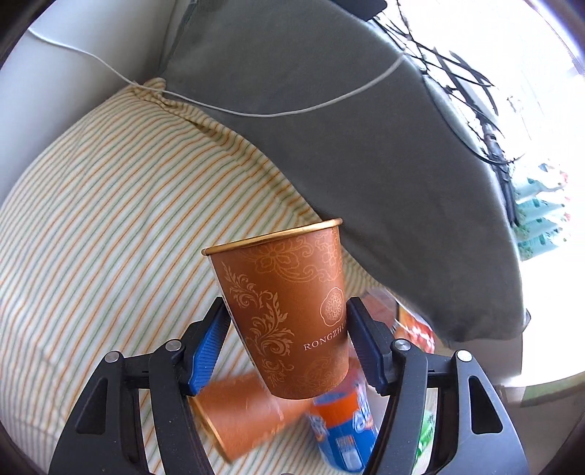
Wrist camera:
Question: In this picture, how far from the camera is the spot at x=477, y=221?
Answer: approximately 8.3 inches

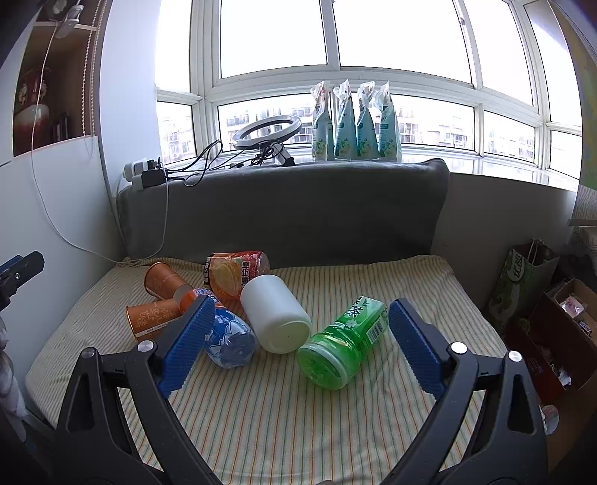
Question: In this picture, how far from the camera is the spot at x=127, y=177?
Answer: approximately 18.7 inches

